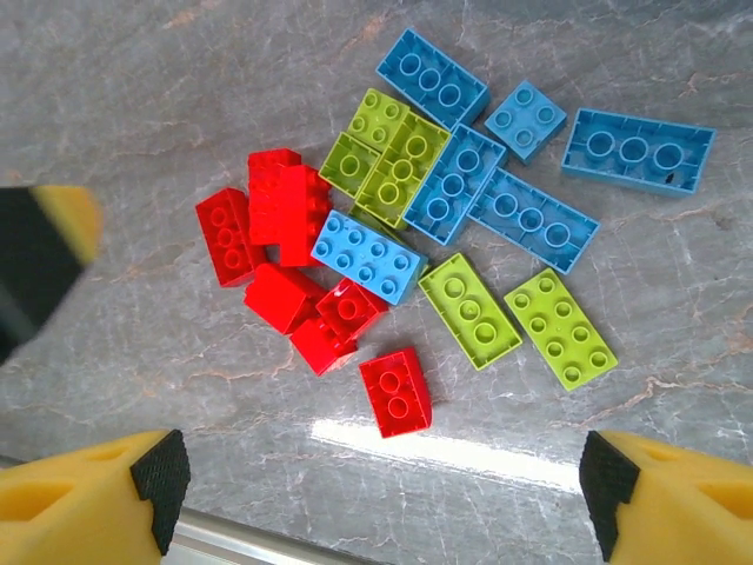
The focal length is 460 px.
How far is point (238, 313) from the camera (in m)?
0.345
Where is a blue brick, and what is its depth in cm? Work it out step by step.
Location: (631, 152)
Edges: (632, 188), (643, 119)
Span in the image = √((643 − 632)² + (188 − 119)²) = 70 px
Physical span ≈ 3.4 cm
Distance = focal length × physical span ÷ span in the image = 460 × 3.4 ÷ 70 = 22.3 cm
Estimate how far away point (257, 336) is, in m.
0.339
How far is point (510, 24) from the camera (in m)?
0.273
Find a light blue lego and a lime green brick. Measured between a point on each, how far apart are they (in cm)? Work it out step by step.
Light blue lego: pixel (513, 208), depth ≈ 25.8 cm
Lime green brick: pixel (555, 323), depth ≈ 25.7 cm
Gap in the image plane ≈ 6.8 cm
Depth gap = 25.8 − 25.7 = 0.1 cm
Total distance = √(gap in the image plane² + depth gap²) = √(6.8² + 0.1²) = 6.8 cm
